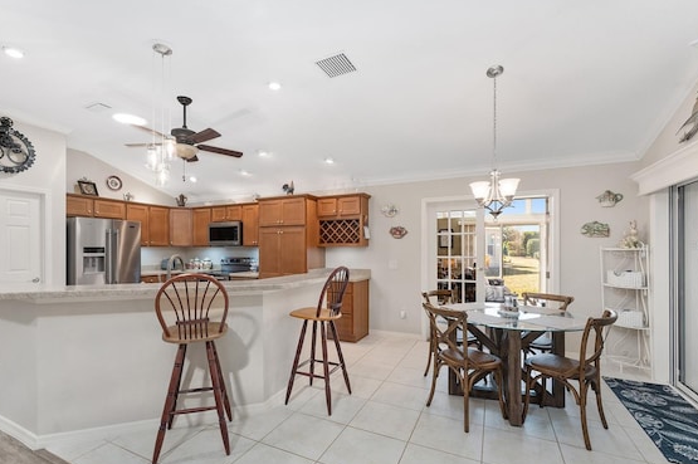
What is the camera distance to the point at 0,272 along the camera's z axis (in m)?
3.58

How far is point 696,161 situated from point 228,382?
13.2 feet

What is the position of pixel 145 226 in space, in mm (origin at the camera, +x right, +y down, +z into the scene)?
(-3750, -84, 5707)

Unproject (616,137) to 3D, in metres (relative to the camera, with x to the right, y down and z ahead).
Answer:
(2.89, -1.01, 3.68)

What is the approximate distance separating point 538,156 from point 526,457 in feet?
11.2

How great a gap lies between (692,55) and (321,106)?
302cm

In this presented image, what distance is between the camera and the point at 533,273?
7623mm

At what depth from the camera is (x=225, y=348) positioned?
2.44m

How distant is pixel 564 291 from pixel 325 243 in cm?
334

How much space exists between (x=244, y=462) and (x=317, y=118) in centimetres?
328

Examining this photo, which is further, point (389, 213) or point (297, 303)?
point (389, 213)

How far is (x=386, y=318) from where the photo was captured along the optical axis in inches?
197

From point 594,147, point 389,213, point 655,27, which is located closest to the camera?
point 655,27

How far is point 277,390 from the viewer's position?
2.70 metres

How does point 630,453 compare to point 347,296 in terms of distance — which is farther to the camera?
point 347,296

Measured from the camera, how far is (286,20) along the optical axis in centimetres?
231

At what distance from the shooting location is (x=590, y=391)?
318 cm

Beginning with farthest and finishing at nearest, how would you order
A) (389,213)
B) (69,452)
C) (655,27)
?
(389,213) > (655,27) > (69,452)

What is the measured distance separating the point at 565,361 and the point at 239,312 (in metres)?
2.58

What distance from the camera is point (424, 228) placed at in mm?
4848

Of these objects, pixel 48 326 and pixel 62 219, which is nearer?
pixel 48 326

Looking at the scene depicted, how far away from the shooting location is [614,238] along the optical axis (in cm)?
393

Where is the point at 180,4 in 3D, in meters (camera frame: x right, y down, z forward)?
(-1.15, -1.54, 2.19)
